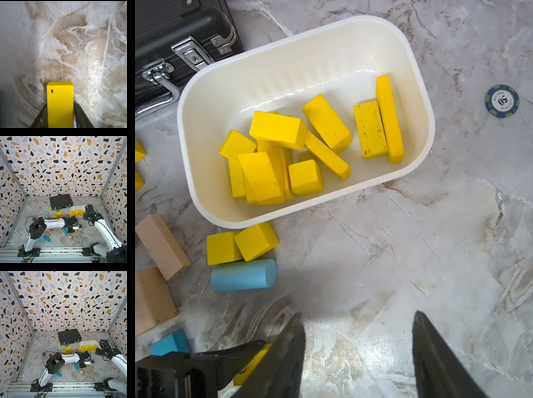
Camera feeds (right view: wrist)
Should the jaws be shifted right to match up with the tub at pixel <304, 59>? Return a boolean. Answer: false
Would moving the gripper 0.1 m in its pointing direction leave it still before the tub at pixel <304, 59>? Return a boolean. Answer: true
